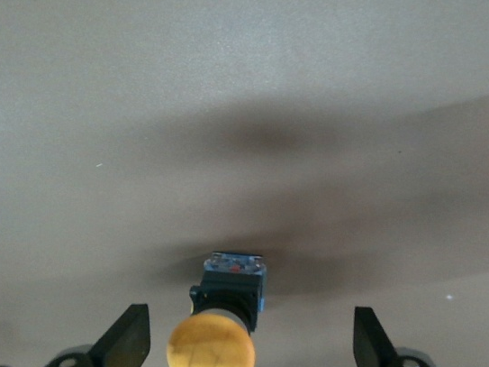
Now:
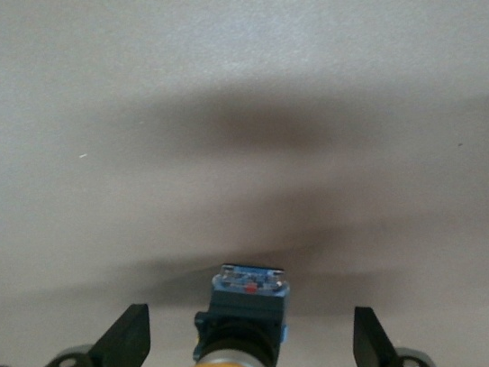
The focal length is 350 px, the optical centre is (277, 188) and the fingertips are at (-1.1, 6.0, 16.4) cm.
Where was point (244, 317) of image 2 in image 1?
[229, 290]
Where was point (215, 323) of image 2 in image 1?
[206, 295]
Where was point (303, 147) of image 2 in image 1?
[276, 156]
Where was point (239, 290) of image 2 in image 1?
[225, 270]
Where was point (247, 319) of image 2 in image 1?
[231, 291]
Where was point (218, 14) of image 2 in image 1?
[206, 54]
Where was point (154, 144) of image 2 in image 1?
[156, 155]
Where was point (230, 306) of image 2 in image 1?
[218, 281]
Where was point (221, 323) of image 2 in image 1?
[210, 294]
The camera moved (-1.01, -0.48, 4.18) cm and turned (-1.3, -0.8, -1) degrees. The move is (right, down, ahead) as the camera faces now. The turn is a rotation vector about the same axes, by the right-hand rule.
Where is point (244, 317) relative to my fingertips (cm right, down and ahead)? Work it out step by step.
Same point in image 1: (229, 290)
Lens distortion: small
Without the rotation = (229, 290) rotated by (1.3, 0.8, 1) degrees = (233, 280)
Parallax in y = 280 - 317 = -37 px
Pixels from centre = 280 - 188 = 92 px
Depth = (focal length × move down - pixels from centre × move ahead) / parallax = (350 × (-0.48) - 92 × 4.18) / (-37) = (-168 - 384.56) / (-37) = -552.56 / (-37) = 14.9 cm
Right of the camera = (x - centre x) × depth / focal length = (244 - 277) × 14.9 / 350 = -1.4 cm
Down from the camera = (y - centre y) × depth / focal length = (317 - 188) × 14.9 / 350 = 5.5 cm
From the fingertips = (right, down, depth) - fingertips = (-1.4, 5.5, 14.9) - (-1.1, 6.0, 16.4) = (-0.3, -0.5, -1.5) cm
Between the fingers? yes
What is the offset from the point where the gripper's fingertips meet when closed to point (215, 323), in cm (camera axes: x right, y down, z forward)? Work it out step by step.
Same point in image 1: (206, 295)
Lens distortion: small
Without the rotation = (206, 295) rotated by (1.3, 0.8, 1) degrees = (210, 285)
Parallax in y = 285 - 323 = -38 px
Pixels from centre = 285 - 188 = 97 px
Depth = (focal length × move down - pixels from centre × move ahead) / parallax = (350 × (-0.48) - 97 × 4.18) / (-38) = (-168 - 405.46) / (-38) = -573.46 / (-38) = 15.1 cm
Right of the camera = (x - centre x) × depth / focal length = (215 - 277) × 15.1 / 350 = -2.7 cm
Down from the camera = (y - centre y) × depth / focal length = (323 - 188) × 15.1 / 350 = 5.8 cm
From the fingertips = (right, down, depth) - fingertips = (-2.7, 5.8, 15.1) - (-1.1, 6.0, 16.4) = (-1.6, -0.2, -1.3) cm
Between the fingers? yes
